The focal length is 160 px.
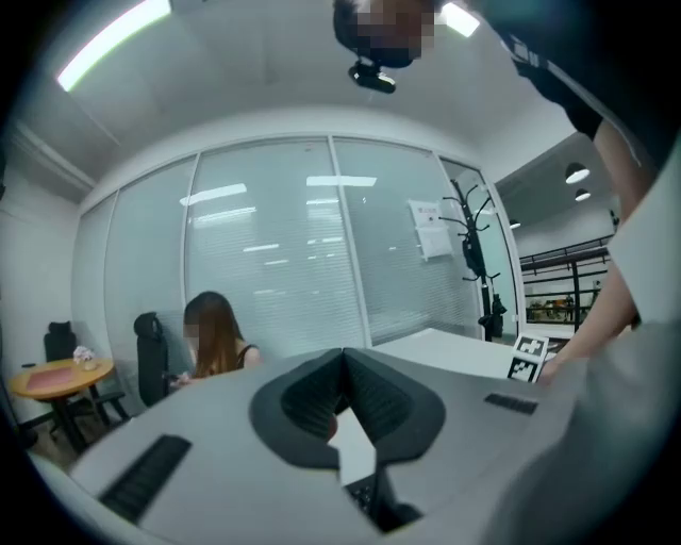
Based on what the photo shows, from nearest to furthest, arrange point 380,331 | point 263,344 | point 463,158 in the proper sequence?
1. point 263,344
2. point 380,331
3. point 463,158

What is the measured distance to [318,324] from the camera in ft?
2.888

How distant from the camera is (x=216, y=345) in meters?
0.506

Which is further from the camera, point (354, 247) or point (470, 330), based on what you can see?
point (470, 330)

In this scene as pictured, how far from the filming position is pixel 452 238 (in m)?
1.153

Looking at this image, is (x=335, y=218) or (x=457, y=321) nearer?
(x=335, y=218)

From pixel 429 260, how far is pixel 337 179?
0.861m

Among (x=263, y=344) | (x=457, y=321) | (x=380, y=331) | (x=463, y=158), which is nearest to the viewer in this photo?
(x=263, y=344)

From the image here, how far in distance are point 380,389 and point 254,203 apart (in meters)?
1.089

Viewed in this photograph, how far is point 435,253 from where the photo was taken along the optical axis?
3.559 ft

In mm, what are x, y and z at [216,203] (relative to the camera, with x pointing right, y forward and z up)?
(-794, 819, 441)

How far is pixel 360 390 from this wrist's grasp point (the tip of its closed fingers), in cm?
3.0

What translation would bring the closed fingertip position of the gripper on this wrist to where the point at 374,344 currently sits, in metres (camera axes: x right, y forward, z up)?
(0.190, 0.825, -0.387)

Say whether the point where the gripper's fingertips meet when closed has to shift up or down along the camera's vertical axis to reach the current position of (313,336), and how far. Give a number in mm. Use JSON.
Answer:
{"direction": "down", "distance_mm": 308}

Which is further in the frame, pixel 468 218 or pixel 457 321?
pixel 457 321

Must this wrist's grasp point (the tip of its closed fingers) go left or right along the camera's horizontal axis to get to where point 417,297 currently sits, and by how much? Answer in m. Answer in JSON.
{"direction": "right", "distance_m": 0.507}

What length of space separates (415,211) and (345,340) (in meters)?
1.023

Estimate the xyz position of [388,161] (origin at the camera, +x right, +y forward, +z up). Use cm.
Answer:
(37.8, 111.3, 90.4)

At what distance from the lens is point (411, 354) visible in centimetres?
69.1

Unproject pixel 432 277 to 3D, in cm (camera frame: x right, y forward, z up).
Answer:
(65.3, 107.0, -2.9)

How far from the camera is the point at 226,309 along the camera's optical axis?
1.934ft

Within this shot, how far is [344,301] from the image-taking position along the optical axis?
0.923 meters

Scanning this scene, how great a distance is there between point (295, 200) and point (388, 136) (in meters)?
1.090

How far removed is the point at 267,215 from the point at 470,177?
2.210 metres

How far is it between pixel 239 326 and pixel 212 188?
90.4cm

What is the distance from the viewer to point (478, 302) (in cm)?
114.6

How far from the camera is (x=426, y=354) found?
25.74 inches
